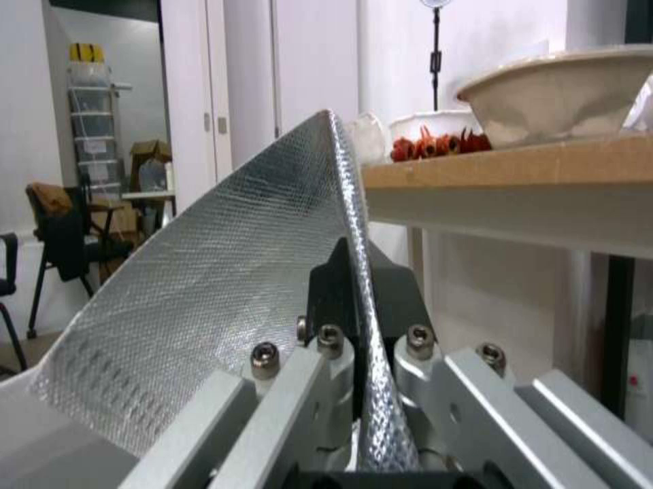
depth from camera for the spot at (x=228, y=45)
[m] Just the number.
Answer: 1.30
How far into the scene is the spot at (x=128, y=42), counting from the camera? [m] Just the number.
Answer: 4.92
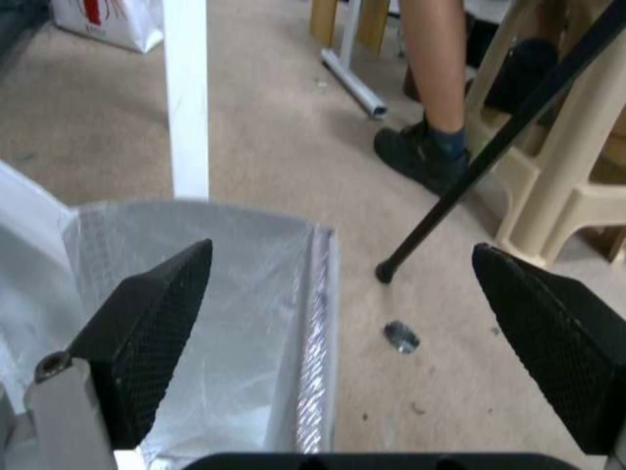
depth from camera for the spot at (x=314, y=180)
[m] Just the number.
Answer: 0.73
How far into the scene is the spot at (x=444, y=410), counting from the camera? [m] Just the number.
Answer: 0.41
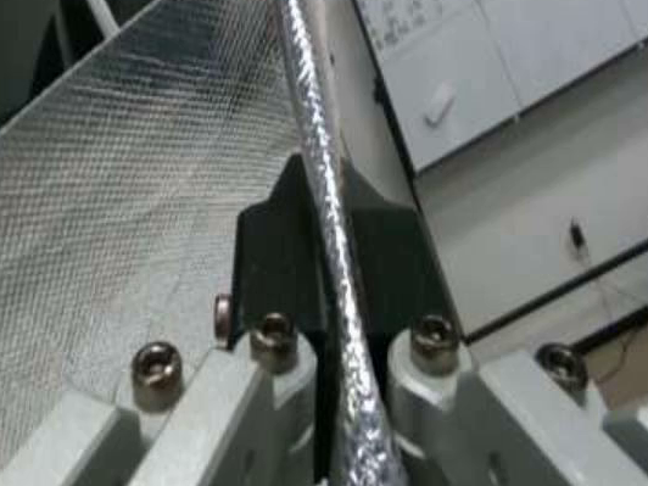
depth from camera for the spot at (x=357, y=91)
[m] Just the number.
Answer: 2.66
How far into the scene is the spot at (x=570, y=261), counting from the camera? [m] Just the number.
Answer: 2.83
